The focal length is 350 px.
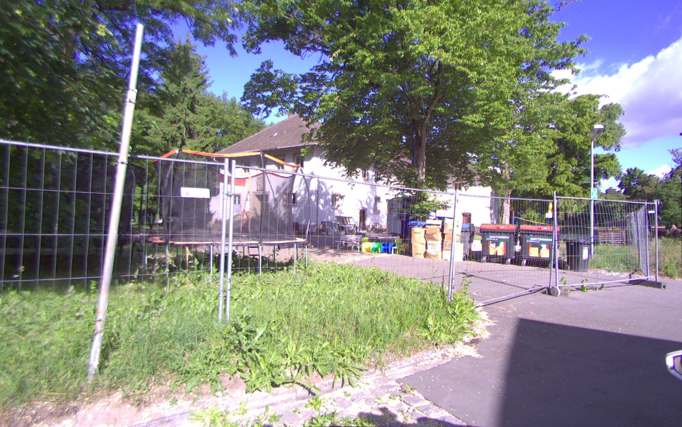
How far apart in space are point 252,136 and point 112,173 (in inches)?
1392

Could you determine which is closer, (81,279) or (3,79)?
(3,79)

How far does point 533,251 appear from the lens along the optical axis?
1233 cm

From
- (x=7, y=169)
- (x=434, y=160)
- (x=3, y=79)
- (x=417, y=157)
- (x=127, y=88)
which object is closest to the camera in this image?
(x=127, y=88)

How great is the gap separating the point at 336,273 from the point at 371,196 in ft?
104

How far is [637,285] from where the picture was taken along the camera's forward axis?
8026 mm

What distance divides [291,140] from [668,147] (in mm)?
85690

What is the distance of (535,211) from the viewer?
151 feet

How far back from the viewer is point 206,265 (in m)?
7.43

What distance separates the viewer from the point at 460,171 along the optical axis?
17936 mm

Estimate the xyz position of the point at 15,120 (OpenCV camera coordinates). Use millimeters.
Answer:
(-3538, -990, 3766)

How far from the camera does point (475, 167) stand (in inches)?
629

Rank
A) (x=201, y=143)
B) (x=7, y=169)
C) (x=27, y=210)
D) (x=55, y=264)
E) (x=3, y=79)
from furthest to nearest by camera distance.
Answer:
1. (x=201, y=143)
2. (x=55, y=264)
3. (x=7, y=169)
4. (x=27, y=210)
5. (x=3, y=79)

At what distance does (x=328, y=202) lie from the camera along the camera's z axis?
32.6m

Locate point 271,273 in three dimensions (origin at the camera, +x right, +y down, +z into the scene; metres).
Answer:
(-1.58, 1.20, 7.67)

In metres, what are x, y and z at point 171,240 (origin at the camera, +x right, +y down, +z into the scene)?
(-3.34, 0.44, 6.78)

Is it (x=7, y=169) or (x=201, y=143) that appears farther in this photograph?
(x=201, y=143)

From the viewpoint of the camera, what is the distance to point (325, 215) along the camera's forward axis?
1274 inches

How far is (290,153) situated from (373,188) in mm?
11556

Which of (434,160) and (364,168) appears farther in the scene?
(364,168)

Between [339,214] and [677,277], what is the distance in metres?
26.0

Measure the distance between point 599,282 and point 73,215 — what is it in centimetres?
1072

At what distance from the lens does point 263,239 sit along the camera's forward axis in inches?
284
